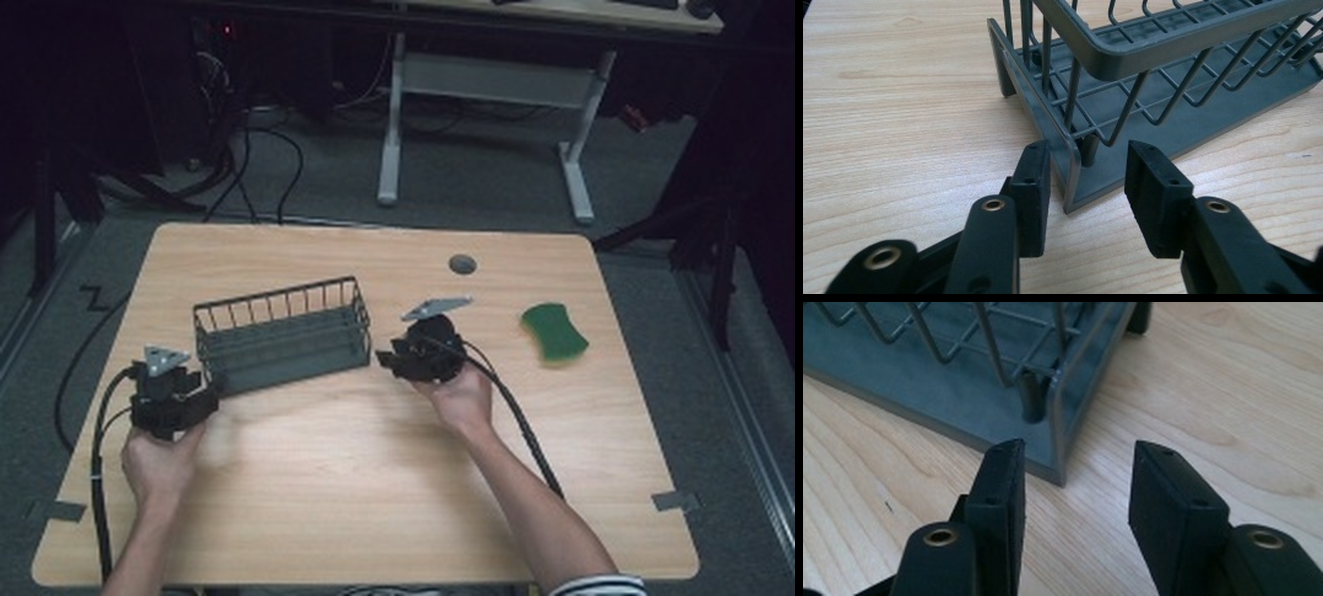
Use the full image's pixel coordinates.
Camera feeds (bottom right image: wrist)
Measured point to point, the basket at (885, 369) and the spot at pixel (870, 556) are 3.2 inches apart.
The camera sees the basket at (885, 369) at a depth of 7.0 inches.
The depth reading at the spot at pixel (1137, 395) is 7.3 inches.
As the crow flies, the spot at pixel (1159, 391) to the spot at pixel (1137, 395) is 0.4 inches.
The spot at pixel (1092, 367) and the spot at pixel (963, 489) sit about 2.9 inches from each other.
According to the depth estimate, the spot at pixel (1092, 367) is 6.1 inches from the camera.
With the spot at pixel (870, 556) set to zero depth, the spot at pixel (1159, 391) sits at 1.2 inches.
